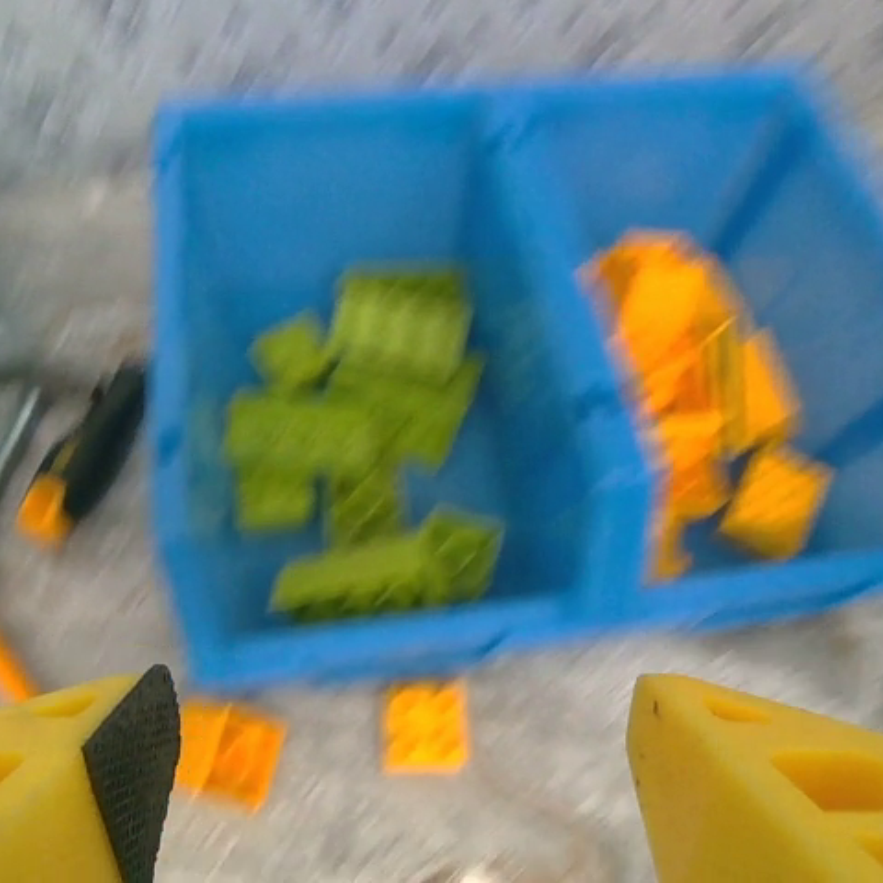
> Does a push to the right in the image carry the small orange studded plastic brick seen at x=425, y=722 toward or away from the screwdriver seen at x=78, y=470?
away from
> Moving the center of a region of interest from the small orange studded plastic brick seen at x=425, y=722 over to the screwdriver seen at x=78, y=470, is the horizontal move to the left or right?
left
